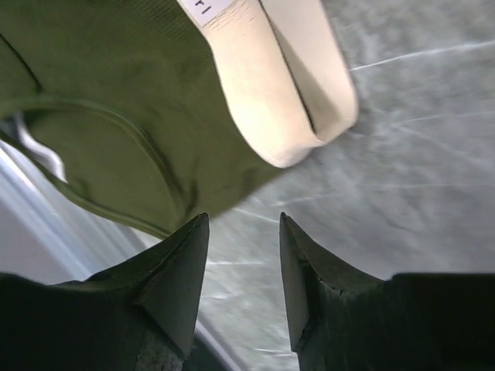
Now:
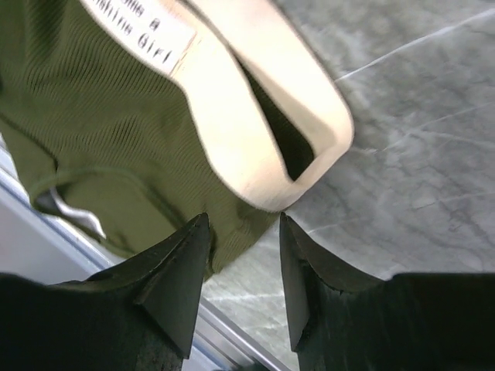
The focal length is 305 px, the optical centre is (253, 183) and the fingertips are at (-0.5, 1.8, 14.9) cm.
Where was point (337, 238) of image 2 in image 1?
[311, 210]
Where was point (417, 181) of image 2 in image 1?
[388, 167]
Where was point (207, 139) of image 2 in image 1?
[231, 91]
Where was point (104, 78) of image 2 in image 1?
[130, 12]
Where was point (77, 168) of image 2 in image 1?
[64, 96]
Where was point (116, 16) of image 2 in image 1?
out of view
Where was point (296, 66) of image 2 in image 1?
[320, 50]
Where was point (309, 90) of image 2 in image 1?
[325, 72]
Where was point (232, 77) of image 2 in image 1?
[265, 44]
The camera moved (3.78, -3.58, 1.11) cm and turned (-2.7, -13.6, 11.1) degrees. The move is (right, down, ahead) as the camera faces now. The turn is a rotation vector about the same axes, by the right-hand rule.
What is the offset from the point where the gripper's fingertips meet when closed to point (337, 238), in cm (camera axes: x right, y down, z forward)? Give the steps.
Match in image 1: (311, 210)
Lens distortion: small
Without the rotation = (311, 210) rotated by (2.7, 13.6, -11.1) degrees = (394, 177)
Parallax in y = 177 - 238 = -61 px
Pixels from centre = 177 - 183 = -6 px
Depth = (focal length · move down - pixels from centre · move ahead) / parallax = (305 · (-3.58) - (-6) · 1.11) / (-61) = (-1091.9 - (-6.66)) / (-61) = -1085.24 / (-61) = 17.8 cm
Right of the camera = (x - centre x) · depth / focal length = (337 - 253) · 17.8 / 305 = 4.9 cm
Down from the camera = (y - centre y) · depth / focal length = (238 - 183) · 17.8 / 305 = 3.2 cm
From the fingertips = (right, down, depth) - fingertips = (4.9, 3.2, 17.8) - (-0.5, 1.8, 14.9) = (5.4, 1.4, 2.9) cm
Would the fingertips close on that exact spot? no
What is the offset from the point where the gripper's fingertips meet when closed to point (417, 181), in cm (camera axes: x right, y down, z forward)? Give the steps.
Match in image 1: (388, 167)
Lens distortion: small
Without the rotation = (388, 167) rotated by (2.7, 13.6, -11.1) degrees = (479, 112)
Parallax in y = 112 - 181 = -69 px
Pixels from centre = 112 - 183 = -71 px
Depth = (focal length · move down - pixels from centre · move ahead) / parallax = (305 · (-3.58) - (-71) · 1.11) / (-69) = (-1091.9 - (-78.81)) / (-69) = -1013.09 / (-69) = 14.7 cm
Right of the camera = (x - centre x) · depth / focal length = (417 - 253) · 14.7 / 305 = 7.9 cm
Down from the camera = (y - centre y) · depth / focal length = (181 - 183) · 14.7 / 305 = -0.1 cm
From the fingertips = (right, down, depth) - fingertips = (7.9, -0.1, 14.7) - (-0.5, 1.8, 14.9) = (8.4, -1.9, -0.2) cm
Would the fingertips close on that exact spot? no
